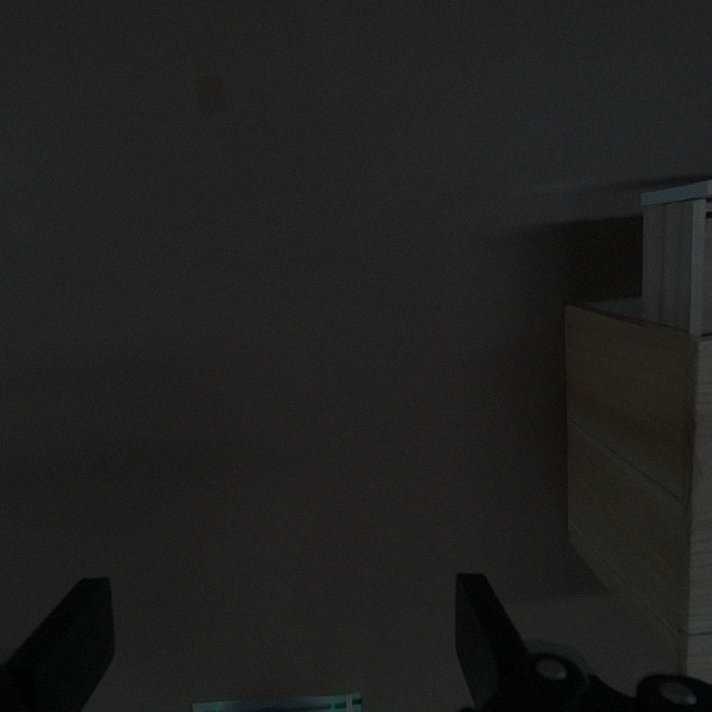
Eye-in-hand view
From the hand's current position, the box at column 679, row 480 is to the right.
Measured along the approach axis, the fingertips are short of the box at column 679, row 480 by 0.245m.
